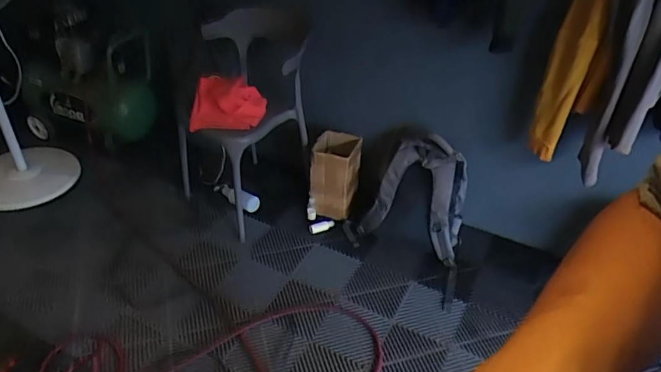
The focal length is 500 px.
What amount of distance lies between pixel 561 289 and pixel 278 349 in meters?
1.310

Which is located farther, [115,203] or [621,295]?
[115,203]

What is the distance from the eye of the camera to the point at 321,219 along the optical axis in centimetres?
194.1

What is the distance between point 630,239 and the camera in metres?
0.329

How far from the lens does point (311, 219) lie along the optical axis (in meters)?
1.977

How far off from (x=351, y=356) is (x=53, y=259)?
1.066m

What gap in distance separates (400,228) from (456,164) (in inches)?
11.82

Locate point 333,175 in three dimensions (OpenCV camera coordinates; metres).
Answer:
(0.013, -0.038, 1.834)

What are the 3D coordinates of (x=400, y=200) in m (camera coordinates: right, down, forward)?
(0.253, 0.053, 1.781)

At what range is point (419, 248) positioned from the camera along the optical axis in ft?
5.863

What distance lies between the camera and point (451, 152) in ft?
5.747

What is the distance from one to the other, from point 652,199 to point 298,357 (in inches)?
50.76

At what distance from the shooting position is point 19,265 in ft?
5.565

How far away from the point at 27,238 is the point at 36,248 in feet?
0.284

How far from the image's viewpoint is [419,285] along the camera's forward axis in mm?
1712

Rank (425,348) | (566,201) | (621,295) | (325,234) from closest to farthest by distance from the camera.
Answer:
(621,295) → (425,348) → (566,201) → (325,234)

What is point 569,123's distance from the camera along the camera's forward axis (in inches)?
58.30

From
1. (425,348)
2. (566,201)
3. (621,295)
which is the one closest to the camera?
(621,295)

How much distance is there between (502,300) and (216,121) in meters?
1.127

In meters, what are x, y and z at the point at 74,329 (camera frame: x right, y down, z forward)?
(-0.780, 0.437, 1.510)

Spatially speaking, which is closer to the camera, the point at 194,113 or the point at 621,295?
the point at 621,295

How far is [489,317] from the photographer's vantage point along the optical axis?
1.610 metres

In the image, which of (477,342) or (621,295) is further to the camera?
(477,342)
